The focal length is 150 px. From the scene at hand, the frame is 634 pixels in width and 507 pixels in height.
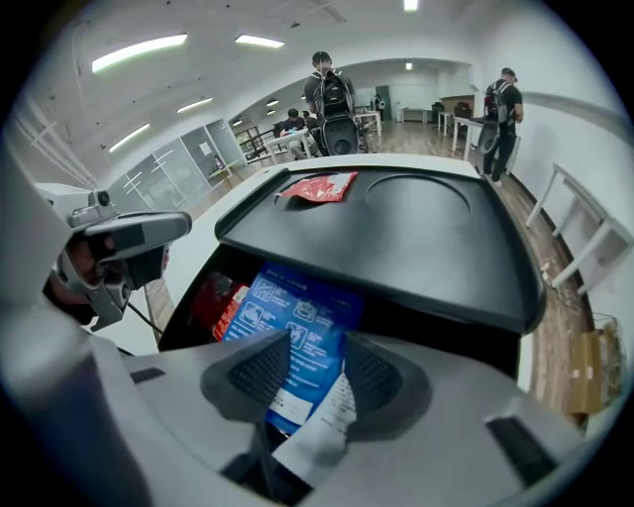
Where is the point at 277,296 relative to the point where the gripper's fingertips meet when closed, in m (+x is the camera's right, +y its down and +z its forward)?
(-0.026, -0.021, 0.011)

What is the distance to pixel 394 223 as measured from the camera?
9.0 cm

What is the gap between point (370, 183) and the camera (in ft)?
0.420

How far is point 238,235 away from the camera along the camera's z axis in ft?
0.421

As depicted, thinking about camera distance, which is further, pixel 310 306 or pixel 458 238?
pixel 310 306

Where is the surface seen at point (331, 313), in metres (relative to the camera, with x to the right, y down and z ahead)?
(0.010, 0.042, 0.109)

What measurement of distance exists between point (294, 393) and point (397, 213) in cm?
14.6

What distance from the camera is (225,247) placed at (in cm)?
14.1

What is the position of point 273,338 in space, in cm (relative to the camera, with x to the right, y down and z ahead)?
(-3.0, 5.4, 9.0)

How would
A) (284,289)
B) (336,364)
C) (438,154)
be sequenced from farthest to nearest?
(438,154), (284,289), (336,364)

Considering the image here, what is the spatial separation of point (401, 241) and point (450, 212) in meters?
0.051

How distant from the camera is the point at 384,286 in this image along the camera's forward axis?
66mm

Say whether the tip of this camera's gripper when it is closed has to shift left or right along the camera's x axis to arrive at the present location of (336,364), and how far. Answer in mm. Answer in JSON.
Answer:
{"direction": "right", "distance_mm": 19}

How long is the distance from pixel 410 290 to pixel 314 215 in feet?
0.283

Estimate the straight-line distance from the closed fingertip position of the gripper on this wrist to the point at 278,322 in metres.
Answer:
0.024

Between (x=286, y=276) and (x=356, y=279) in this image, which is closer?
(x=356, y=279)

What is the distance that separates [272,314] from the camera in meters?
0.110

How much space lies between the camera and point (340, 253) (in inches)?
3.36

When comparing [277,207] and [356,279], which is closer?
[356,279]

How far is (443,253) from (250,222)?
0.506ft

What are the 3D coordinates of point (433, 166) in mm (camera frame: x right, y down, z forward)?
(268, -212, 268)

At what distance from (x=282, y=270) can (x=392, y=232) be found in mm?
93

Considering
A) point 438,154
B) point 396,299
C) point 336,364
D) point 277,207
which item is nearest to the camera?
point 396,299

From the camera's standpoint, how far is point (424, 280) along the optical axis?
0.202 ft

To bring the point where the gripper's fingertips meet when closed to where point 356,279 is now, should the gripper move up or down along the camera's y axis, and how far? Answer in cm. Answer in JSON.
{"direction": "up", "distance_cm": 4.2}

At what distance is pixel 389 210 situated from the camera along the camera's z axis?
9.9 cm
